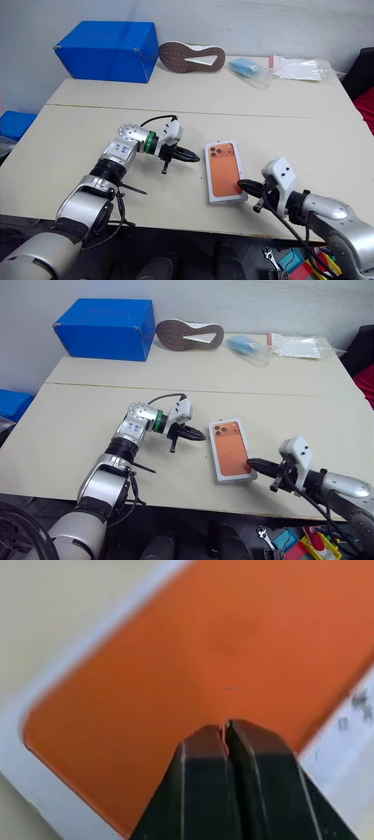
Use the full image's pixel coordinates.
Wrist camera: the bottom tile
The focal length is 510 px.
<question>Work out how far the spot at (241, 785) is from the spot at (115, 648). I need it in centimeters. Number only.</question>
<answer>7.9</answer>
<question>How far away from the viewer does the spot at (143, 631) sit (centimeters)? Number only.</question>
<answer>14.3</answer>
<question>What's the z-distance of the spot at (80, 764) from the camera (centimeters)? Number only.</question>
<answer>11.9</answer>
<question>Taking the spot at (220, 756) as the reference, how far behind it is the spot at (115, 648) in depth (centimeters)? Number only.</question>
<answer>6.6</answer>
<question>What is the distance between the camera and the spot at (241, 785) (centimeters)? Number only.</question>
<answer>7.2</answer>
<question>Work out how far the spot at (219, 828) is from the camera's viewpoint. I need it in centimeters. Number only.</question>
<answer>6.3</answer>
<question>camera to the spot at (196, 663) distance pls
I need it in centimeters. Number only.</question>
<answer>12.9</answer>
